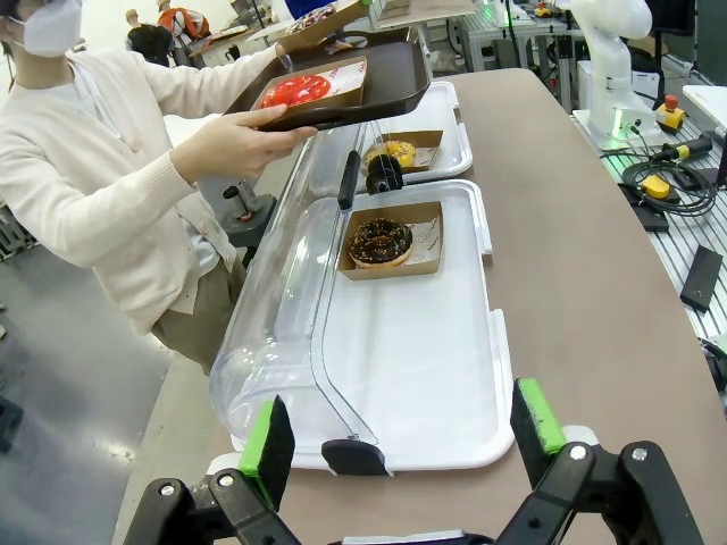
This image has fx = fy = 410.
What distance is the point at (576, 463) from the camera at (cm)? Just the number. 8.7
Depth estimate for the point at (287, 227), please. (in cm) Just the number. 38.7
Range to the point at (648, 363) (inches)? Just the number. 14.8
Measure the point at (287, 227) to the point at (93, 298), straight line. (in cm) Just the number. 267.6
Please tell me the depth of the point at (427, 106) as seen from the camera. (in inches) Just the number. 35.9
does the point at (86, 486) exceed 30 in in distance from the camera yes
